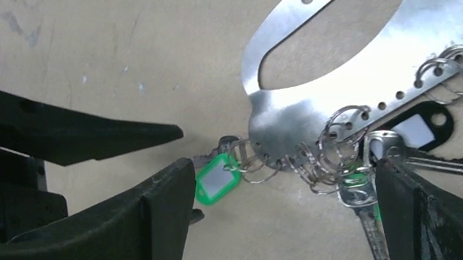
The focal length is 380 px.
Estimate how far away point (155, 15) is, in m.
0.26
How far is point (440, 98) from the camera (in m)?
0.17
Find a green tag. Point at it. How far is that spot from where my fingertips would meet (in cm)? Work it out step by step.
Where the fingertips would meet: at (285, 165), depth ≈ 15.0 cm
Green tag: at (218, 179), depth ≈ 24.5 cm
Forward = object depth − fingertip depth = 24.5 − 15.0 = 9.5 cm
Right of the fingertips ≈ -4.4 cm
Down from the fingertips ≈ 1.9 cm
Total distance = √(forward² + right² + down²) = √(9.5² + (-4.4)² + 1.9²) = 10.6 cm
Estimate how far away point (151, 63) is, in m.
0.27
